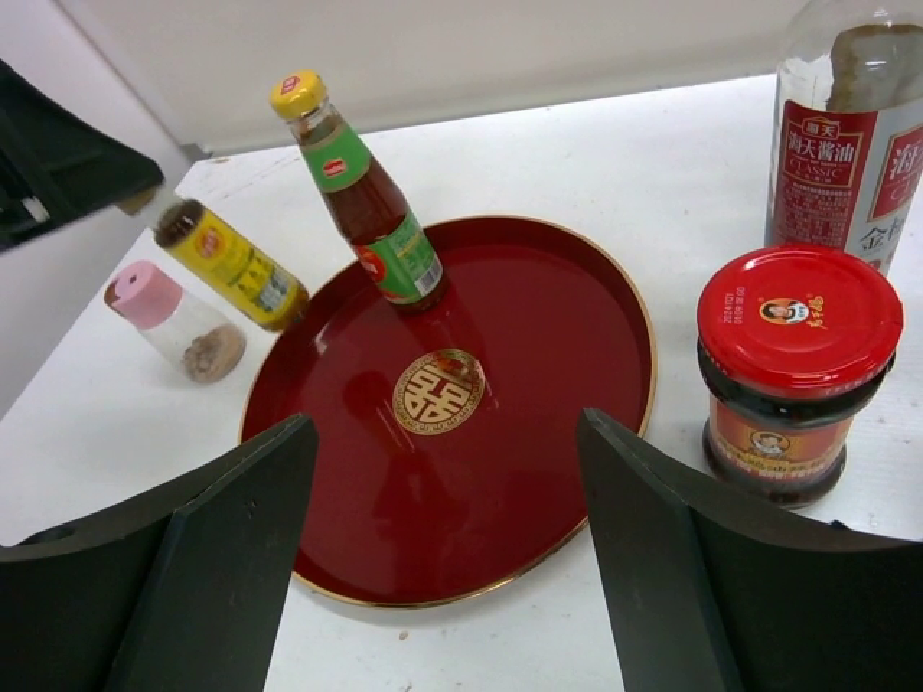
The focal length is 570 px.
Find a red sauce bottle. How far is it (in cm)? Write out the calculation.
Pixel: (368, 195)
Edge pixels: (292, 75), (426, 308)
Span in pixels = sqrt((426 - 292)^2 + (308 - 75)^2) = 269 px
True span ≈ 18.7 cm
Distance = focal length * true span / span in pixels = 570 * 18.7 / 269 = 39.6 cm
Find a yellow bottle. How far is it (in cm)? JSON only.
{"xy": [231, 264], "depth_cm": 35.8}
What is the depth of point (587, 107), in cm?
54.1
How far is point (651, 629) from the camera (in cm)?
9.2
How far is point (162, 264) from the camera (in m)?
0.658
